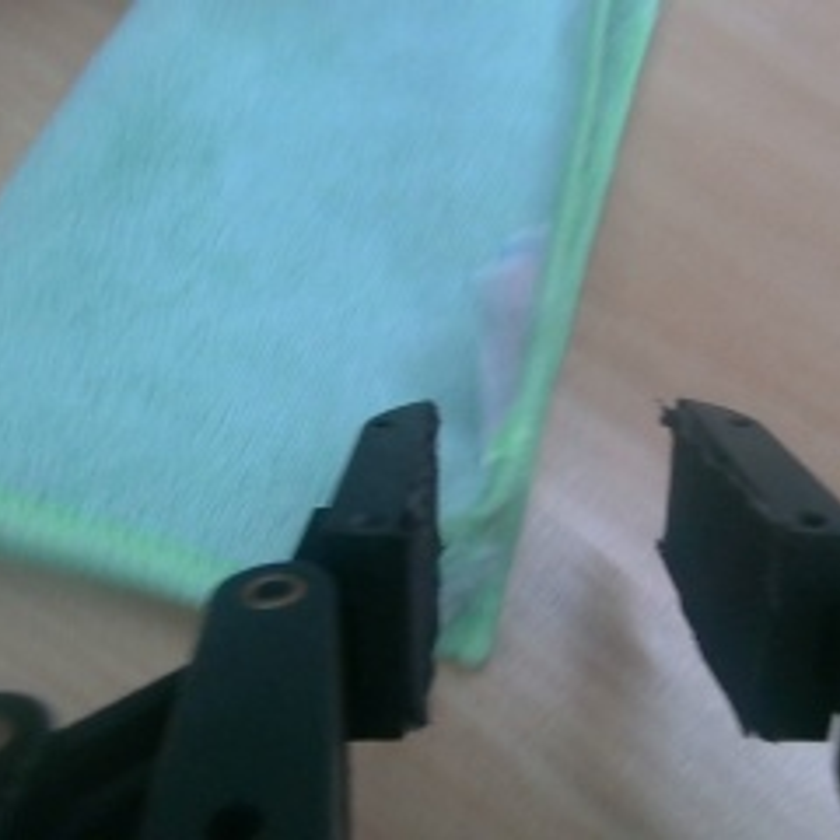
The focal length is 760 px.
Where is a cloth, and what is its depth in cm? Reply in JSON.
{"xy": [271, 257], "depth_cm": 16.2}
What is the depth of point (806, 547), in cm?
7.1
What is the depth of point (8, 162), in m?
0.176
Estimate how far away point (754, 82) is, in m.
0.188
